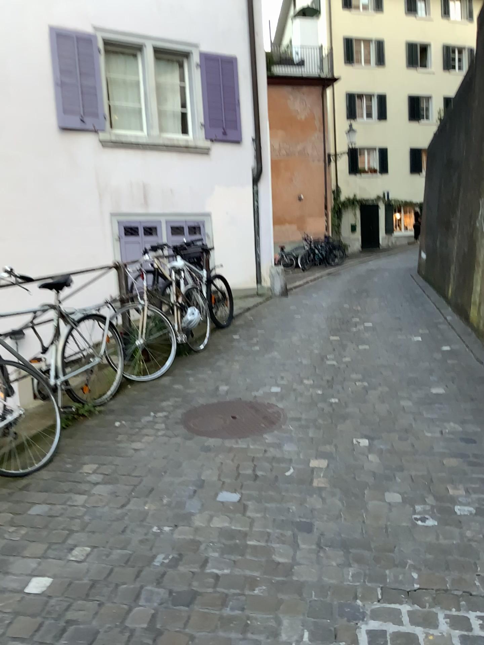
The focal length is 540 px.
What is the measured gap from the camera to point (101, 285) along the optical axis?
166 inches

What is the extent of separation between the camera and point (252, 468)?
9.52 ft

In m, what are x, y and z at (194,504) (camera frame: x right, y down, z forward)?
(-0.22, 0.90, 2.56)

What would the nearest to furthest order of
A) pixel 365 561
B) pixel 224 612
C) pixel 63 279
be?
pixel 224 612 < pixel 365 561 < pixel 63 279

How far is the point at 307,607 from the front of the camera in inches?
73.4

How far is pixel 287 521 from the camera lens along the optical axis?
7.79 feet

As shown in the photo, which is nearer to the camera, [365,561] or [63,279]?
[365,561]

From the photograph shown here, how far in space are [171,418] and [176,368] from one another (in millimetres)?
1211

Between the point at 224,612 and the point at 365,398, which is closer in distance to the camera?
the point at 224,612

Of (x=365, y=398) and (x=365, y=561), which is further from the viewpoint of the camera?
(x=365, y=398)

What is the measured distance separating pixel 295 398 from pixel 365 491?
4.62 ft

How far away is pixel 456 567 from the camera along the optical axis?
6.68 feet

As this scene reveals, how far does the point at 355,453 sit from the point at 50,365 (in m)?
2.03

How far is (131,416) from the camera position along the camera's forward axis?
3775 millimetres

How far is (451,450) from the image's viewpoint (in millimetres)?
2994

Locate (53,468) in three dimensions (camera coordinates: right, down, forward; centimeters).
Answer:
(-105, 85, 298)

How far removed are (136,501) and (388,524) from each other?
3.88 feet

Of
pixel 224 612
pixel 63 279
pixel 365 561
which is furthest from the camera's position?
pixel 63 279

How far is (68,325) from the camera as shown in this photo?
3.76 metres

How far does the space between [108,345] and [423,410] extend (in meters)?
2.38

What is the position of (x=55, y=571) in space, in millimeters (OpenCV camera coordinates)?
(-728, 1007, 2105)

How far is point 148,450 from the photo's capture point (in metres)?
3.19

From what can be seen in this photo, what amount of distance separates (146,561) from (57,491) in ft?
2.67
